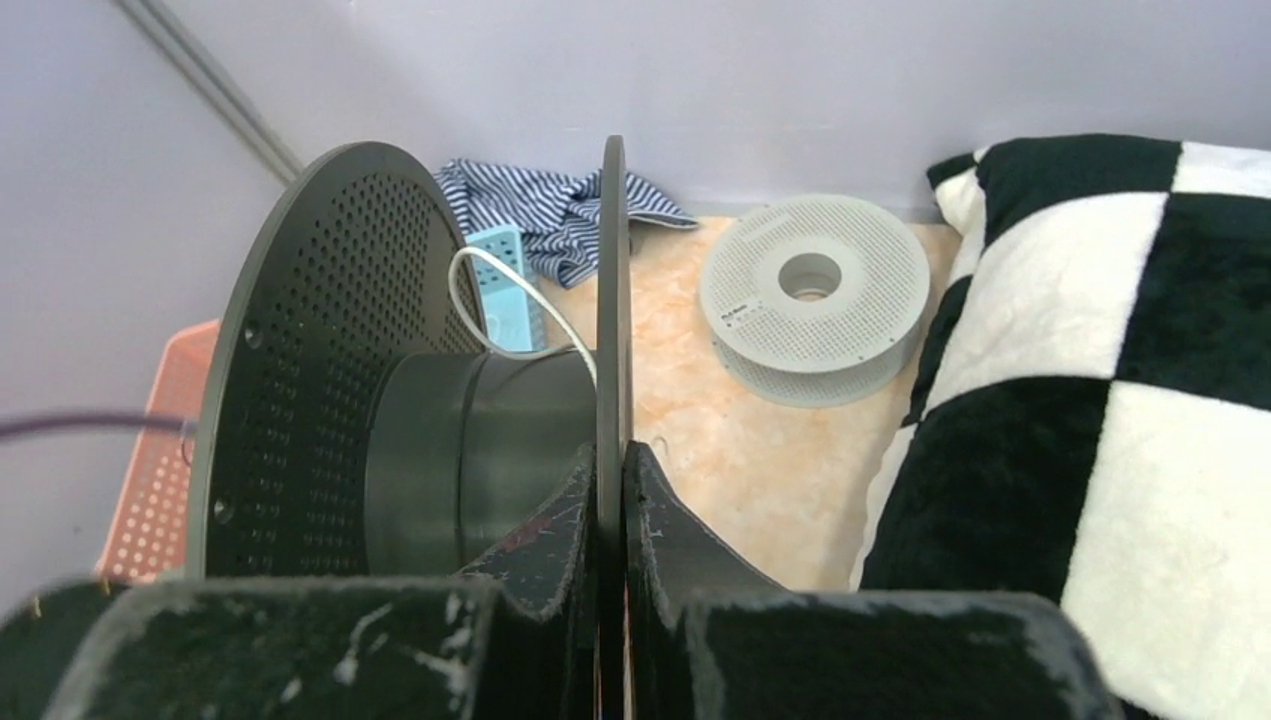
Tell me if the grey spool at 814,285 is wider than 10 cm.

yep

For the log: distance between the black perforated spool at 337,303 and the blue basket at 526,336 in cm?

56.0 cm

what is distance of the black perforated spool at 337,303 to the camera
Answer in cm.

14.2 cm

